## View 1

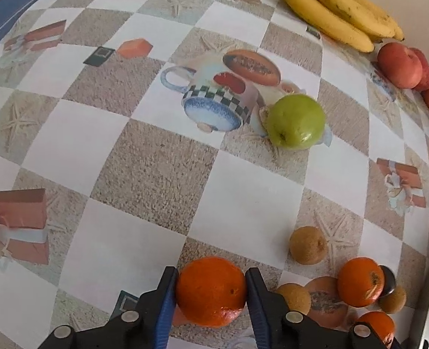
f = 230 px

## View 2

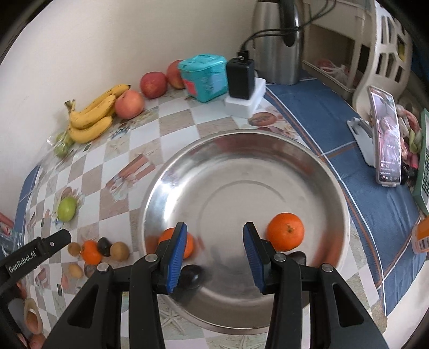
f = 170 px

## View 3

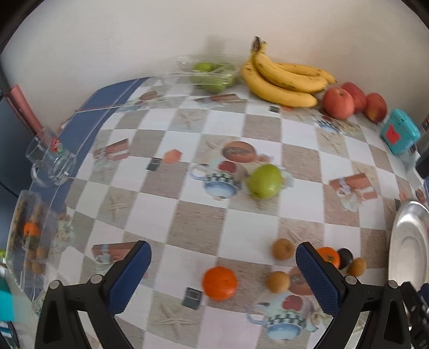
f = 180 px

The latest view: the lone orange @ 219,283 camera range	14.4 cm
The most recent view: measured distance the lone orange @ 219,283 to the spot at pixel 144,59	58.8 cm
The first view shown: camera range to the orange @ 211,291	9.1 cm
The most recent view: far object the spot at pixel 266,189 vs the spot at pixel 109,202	the spot at pixel 109,202
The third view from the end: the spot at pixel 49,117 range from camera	14.1 cm
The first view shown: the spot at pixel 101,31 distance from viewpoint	17.5 cm
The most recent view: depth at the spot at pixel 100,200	24.2 cm
